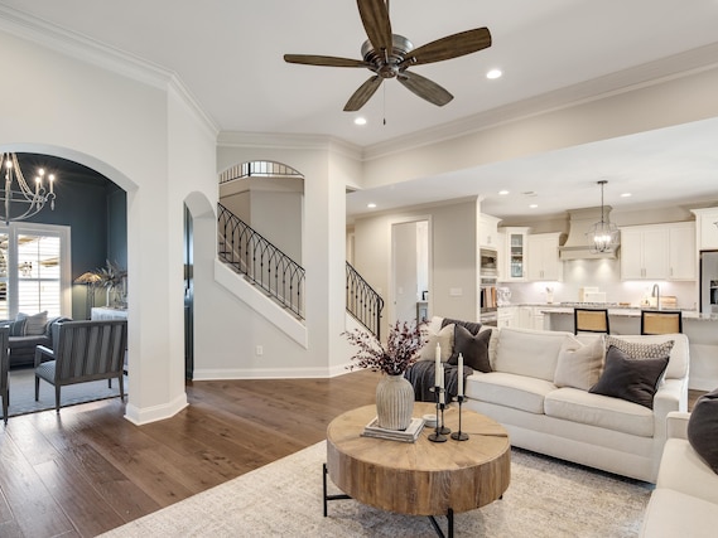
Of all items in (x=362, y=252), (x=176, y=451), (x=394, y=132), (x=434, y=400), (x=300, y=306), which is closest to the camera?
(x=176, y=451)

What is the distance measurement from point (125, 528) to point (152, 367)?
1.95m

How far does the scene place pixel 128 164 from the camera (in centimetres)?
389

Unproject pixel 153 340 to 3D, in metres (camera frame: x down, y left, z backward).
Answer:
(0.72, 2.04, -4.06)

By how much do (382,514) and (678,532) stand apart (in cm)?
148

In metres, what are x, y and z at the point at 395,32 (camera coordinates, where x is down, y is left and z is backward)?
(-2.00, -0.31, -3.34)

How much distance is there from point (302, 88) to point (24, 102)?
92.8 inches

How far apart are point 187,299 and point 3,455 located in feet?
8.99

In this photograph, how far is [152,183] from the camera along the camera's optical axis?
408 cm

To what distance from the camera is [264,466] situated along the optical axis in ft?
9.92

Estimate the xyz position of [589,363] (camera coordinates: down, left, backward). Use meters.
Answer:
(0.76, -1.86, -3.12)

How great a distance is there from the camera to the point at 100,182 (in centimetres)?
879

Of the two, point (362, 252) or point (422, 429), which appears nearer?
point (422, 429)

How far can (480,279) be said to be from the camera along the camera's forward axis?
6.88m

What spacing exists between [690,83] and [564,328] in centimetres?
337

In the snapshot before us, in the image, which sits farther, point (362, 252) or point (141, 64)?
point (362, 252)

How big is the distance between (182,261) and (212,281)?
1.19 m

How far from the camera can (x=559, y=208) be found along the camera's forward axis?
7973 millimetres

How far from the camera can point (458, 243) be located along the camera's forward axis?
23.0 feet

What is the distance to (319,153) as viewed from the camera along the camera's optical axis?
18.8ft

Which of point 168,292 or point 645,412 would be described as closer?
point 645,412

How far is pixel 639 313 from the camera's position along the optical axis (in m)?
4.94

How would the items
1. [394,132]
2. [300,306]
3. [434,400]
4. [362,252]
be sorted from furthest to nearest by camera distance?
[362,252] > [300,306] > [394,132] > [434,400]
